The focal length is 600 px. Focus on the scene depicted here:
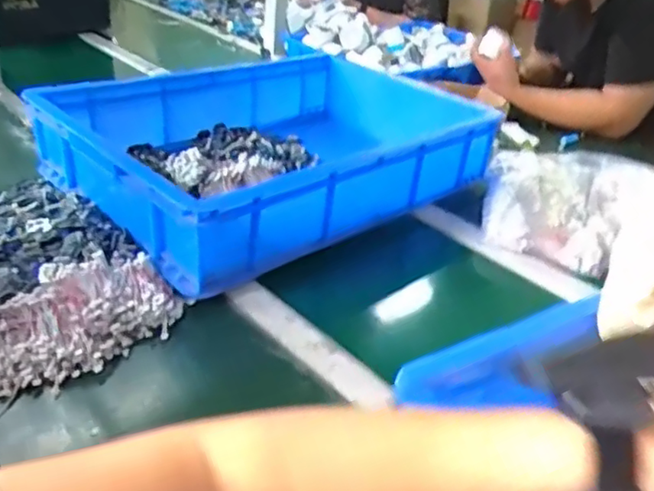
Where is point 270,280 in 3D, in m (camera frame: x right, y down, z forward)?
(-0.067, 0.041, 0.713)

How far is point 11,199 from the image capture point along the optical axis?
0.784 meters

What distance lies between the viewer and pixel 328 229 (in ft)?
2.504

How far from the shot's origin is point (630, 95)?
1.250m

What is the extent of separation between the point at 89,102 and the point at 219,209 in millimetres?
395

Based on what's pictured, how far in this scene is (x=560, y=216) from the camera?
0.840 meters

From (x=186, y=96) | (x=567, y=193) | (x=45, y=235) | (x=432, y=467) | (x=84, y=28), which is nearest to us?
(x=432, y=467)

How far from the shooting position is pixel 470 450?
0.906 ft

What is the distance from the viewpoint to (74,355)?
22.35 inches

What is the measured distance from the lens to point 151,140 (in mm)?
1009

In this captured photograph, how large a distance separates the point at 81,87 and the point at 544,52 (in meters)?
1.181

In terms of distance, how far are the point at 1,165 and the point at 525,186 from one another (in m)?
0.871

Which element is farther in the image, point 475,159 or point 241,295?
point 475,159

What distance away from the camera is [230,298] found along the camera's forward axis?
2.182 feet

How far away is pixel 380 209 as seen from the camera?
2.773 ft

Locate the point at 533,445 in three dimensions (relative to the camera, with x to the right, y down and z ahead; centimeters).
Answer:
(9.4, 9.1, 27.3)

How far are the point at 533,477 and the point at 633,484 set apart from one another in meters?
0.043

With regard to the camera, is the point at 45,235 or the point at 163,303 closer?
the point at 163,303

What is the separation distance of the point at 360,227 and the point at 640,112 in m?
0.818

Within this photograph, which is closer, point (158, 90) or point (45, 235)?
point (45, 235)

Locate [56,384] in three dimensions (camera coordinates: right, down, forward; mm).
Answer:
(-251, 129, 561)

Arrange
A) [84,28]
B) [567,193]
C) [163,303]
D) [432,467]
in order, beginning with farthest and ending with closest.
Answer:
[84,28], [567,193], [163,303], [432,467]

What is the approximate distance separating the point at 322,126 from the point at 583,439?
1.077 metres
